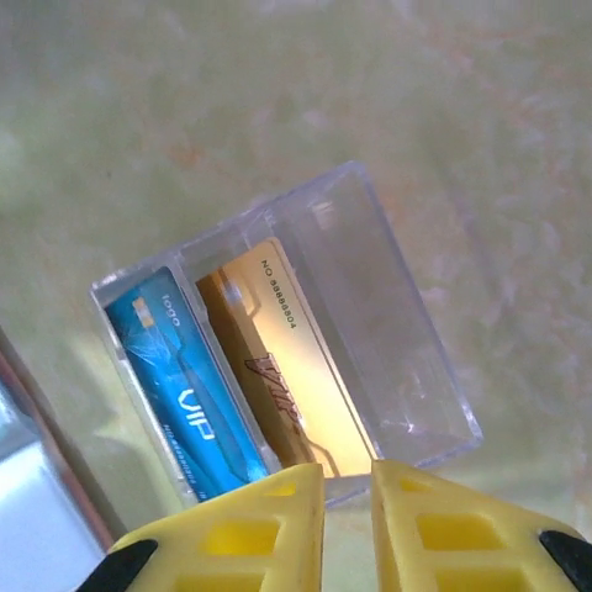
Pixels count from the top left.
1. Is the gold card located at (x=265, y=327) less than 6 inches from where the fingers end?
Yes
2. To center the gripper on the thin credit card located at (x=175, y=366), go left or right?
Left
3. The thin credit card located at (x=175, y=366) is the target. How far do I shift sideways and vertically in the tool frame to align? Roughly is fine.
Left 2 inches, down 1 inch
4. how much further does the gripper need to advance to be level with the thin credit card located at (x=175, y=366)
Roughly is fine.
3 inches
